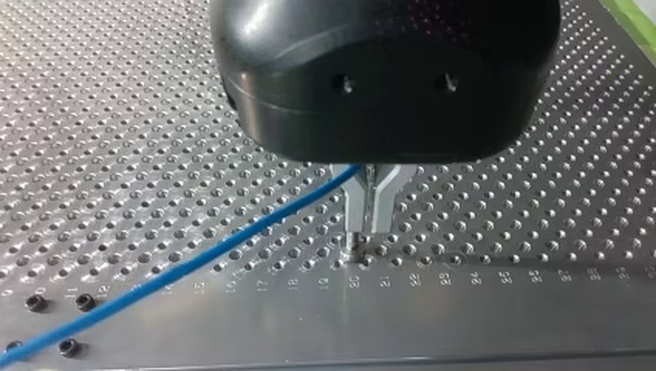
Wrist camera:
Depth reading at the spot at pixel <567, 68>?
48.9 centimetres.
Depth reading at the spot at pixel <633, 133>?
42.0 centimetres.
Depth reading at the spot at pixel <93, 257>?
31.7 centimetres.
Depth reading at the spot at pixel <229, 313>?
29.0 centimetres.
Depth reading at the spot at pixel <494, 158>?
39.1 centimetres.
